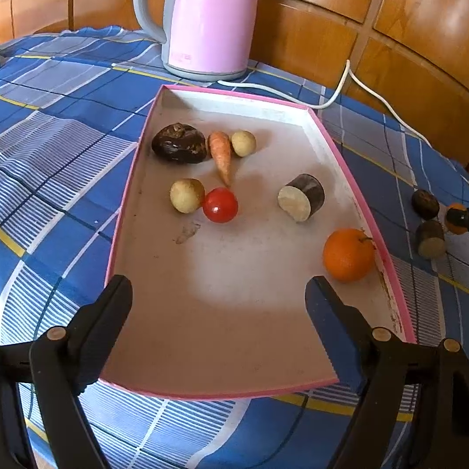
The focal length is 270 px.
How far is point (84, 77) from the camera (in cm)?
36.2
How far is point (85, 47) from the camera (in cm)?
47.3
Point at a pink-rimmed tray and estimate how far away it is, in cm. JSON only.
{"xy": [218, 323], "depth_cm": 15.2}
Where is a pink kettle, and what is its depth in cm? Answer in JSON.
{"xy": [204, 36], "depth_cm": 33.7}
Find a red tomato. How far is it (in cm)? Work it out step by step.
Location: (221, 204)
Edges: (208, 193), (232, 218)
Apparent size = √((232 − 208)² + (218 − 193)²) = 35 px
Real size ≈ 2.5 cm
Distance from the camera = focal length × real size ÷ apparent size = 270 × 2.5 ÷ 35 = 19.3 cm
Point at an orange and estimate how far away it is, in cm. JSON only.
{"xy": [350, 250], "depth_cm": 16.5}
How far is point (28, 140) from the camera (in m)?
0.24
